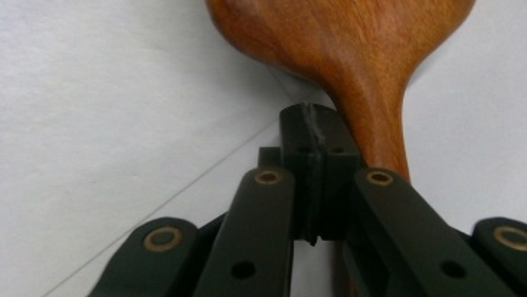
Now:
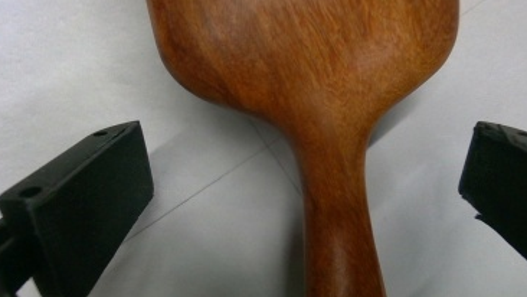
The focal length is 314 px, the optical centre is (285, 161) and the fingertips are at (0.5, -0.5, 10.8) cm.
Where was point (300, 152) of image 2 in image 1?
[346, 104]
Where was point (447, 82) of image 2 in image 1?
[460, 40]
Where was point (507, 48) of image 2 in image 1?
[514, 4]
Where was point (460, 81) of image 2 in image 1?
[471, 38]
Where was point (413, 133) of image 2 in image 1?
[430, 89]
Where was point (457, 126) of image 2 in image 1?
[468, 80]
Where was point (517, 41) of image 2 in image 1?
out of view
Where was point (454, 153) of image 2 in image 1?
[465, 106]
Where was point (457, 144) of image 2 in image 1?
[467, 98]
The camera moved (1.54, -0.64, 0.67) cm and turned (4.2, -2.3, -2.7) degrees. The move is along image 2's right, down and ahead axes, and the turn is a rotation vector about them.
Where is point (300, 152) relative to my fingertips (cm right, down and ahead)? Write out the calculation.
Match in image 1: (346, 104)
Lens distortion: small
Corrected for the turn = (346, 104) rotated by (-4.2, 2.3, 2.7) degrees = (361, 130)
Parallax in x = 361 − 300 = 61 px
Pixels from centre = 361 − 285 = 76 px
Depth = (focal length × move right − pixels from centre × move ahead) ÷ parallax = (314 × 1.54 − 76 × 0.67) ÷ 61 = (483.56 − 50.92) ÷ 61 = 432.64 ÷ 61 = 7.1 cm
Right of the camera = (x − centre x) × depth ÷ focal length = (300 − 285) × 7.1 ÷ 314 = 0.3 cm
Down from the camera = (y − centre y) × depth ÷ focal length = (152 − 161) × 7.1 ÷ 314 = -0.2 cm
From the fingertips = (right, down, depth) − fingertips = (0.3, -0.2, 7.1) − (0.5, -0.5, 10.8) = (-0.2, 0.3, -3.7) cm
Is that point where the fingertips would close? maybe
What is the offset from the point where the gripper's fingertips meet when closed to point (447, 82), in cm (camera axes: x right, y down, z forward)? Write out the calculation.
Match in image 1: (460, 40)
Lens distortion: small, but the shift is too small to rely on once the turn is undone
Depth by eye ≈ 11.8 cm
Right of the camera = (x − centre x) × depth ÷ focal length = (447 − 285) × 11.8 ÷ 314 = 6.1 cm
Down from the camera = (y − centre y) × depth ÷ focal length = (82 − 161) × 11.8 ÷ 314 = -3.0 cm
From the fingertips = (right, down, depth) − fingertips = (6.1, -3.0, 11.8) − (0.5, -0.5, 10.8) = (5.6, -2.5, 1.0) cm
Is that point where the fingertips would close? no
